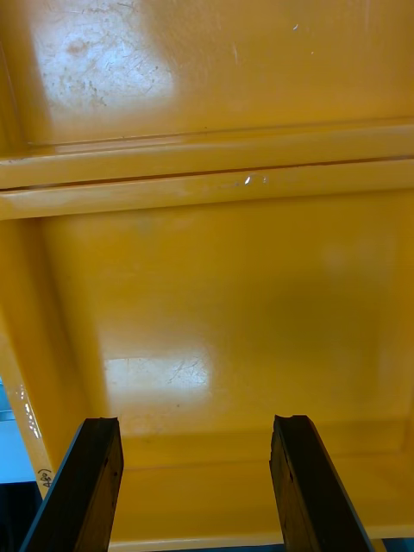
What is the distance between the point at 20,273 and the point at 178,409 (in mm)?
183

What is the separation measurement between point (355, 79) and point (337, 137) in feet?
0.262

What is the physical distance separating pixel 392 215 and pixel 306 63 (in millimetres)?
123

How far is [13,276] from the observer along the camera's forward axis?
0.730ft

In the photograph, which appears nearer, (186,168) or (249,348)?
(186,168)

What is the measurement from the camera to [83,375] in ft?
0.979

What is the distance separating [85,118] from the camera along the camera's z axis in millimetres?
225

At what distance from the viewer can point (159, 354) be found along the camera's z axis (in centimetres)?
29.0

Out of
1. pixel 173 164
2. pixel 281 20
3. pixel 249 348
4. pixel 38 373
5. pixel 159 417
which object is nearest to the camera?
pixel 173 164

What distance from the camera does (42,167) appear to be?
0.176m

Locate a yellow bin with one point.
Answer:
(215, 284)

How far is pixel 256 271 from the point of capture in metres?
0.264

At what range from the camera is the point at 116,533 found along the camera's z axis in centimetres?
28.9

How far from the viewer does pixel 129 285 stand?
0.267 meters

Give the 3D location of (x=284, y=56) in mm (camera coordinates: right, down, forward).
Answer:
(54, -134, 213)

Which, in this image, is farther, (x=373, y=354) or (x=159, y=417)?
(x=159, y=417)

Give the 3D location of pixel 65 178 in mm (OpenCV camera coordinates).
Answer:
(-70, -47, 178)

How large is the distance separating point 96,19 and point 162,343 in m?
0.233
